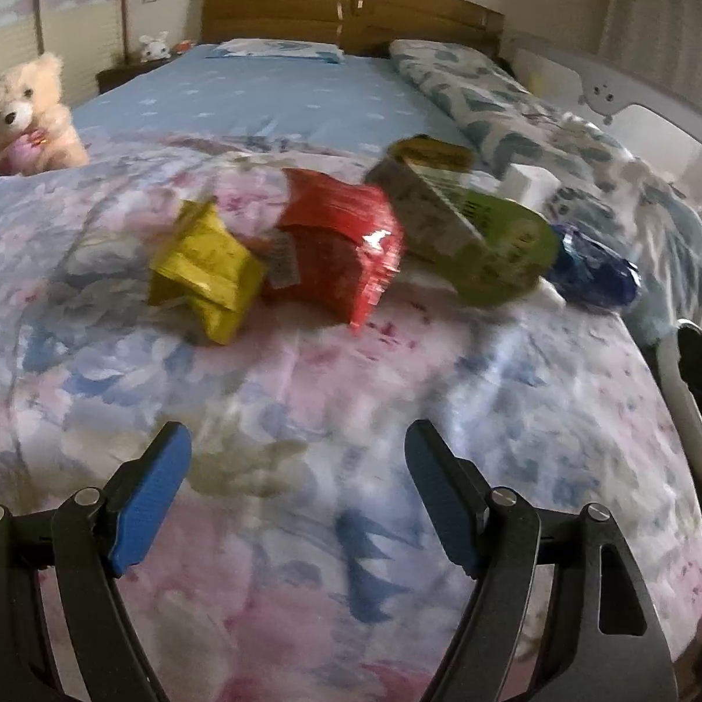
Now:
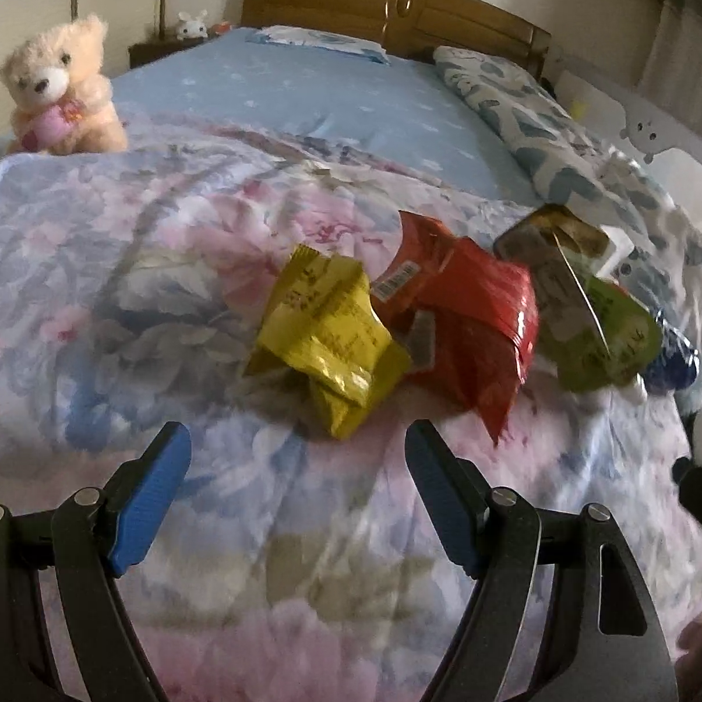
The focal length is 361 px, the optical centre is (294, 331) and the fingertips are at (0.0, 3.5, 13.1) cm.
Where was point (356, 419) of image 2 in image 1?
[230, 323]
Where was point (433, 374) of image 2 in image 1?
[303, 288]
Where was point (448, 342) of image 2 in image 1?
[309, 258]
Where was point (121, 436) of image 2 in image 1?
[60, 357]
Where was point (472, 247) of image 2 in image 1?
[324, 179]
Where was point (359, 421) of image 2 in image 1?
[233, 325]
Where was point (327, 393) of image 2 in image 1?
[199, 300]
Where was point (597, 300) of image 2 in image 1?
[475, 210]
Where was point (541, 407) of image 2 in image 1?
[435, 318]
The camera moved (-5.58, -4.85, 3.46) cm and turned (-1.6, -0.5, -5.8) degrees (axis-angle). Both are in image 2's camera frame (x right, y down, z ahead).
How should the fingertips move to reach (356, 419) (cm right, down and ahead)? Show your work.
In image 1: (230, 323)
Lens distortion: small
With the camera's turn undone = (230, 323) rotated by (1.6, 0.5, 5.8) degrees = (235, 307)
Disparity in x = 235 - 356 = -121 px
Pixels from centre = 235 - 294 = -59 px
Depth = (focal length * move right - pixels from centre * move ahead) / disparity = (361 * (-5.58) - (-59) * 3.46) / (-121) = (-2014.38 - (-204.14)) / (-121) = -1810.24 / (-121) = 15.0 cm
Right of the camera = (x - centre x) * depth / focal length = (356 - 294) * 15.0 / 361 = 2.6 cm
Down from the camera = (y - centre y) * depth / focal length = (419 - 331) * 15.0 / 361 = 3.7 cm
From the fingertips = (right, down, depth) - fingertips = (2.6, 3.7, 15.0) - (0.0, 3.5, 13.1) = (2.6, 0.2, 1.9) cm
Between the fingers? no
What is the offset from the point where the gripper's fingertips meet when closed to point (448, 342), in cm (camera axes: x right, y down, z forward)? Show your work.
In image 1: (309, 258)
Lens distortion: too large to triangulate
Depth by eye: about 14.0 cm
Right of the camera: about 6.4 cm
Down from the camera: about 0.5 cm
From the fingertips = (right, down, depth) - fingertips = (6.4, 0.5, 14.0) - (0.0, 3.5, 13.1) = (6.4, -3.0, 0.9) cm
Between the fingers? no
